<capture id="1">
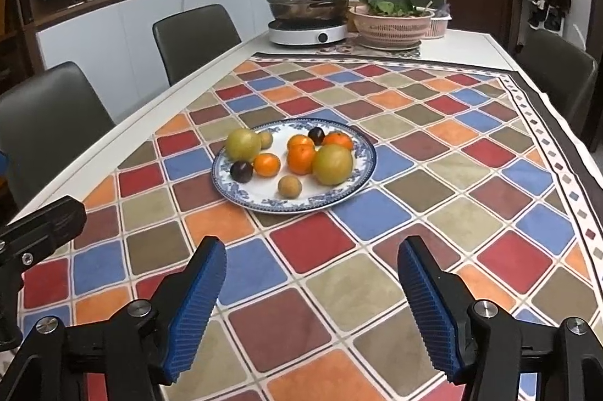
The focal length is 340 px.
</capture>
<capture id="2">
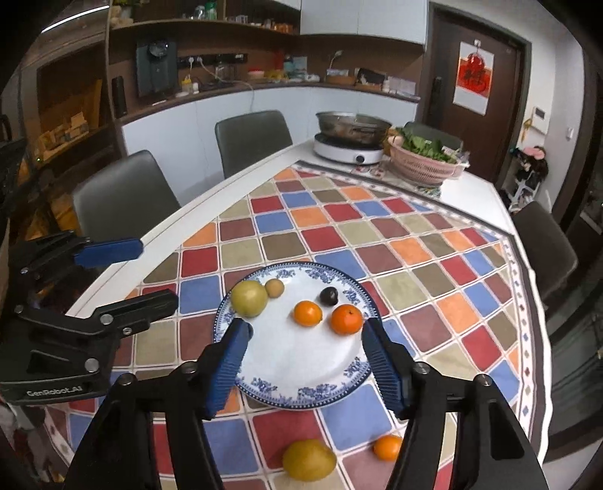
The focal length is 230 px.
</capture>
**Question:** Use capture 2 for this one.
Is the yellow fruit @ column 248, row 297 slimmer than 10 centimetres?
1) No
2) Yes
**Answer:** 2

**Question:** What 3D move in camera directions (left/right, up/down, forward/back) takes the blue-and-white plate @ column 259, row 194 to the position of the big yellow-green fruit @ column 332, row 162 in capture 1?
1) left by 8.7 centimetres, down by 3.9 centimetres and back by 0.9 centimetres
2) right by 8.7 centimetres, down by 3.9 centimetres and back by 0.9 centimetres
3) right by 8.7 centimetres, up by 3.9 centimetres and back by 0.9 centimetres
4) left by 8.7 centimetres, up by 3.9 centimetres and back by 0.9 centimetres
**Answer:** 3

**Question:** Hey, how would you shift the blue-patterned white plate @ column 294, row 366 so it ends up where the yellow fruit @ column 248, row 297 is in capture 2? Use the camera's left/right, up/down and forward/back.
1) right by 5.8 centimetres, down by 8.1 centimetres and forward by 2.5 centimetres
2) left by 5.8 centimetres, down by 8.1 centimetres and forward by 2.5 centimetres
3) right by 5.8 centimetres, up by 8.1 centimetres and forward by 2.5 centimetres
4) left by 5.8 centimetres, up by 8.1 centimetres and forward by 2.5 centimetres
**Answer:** 4

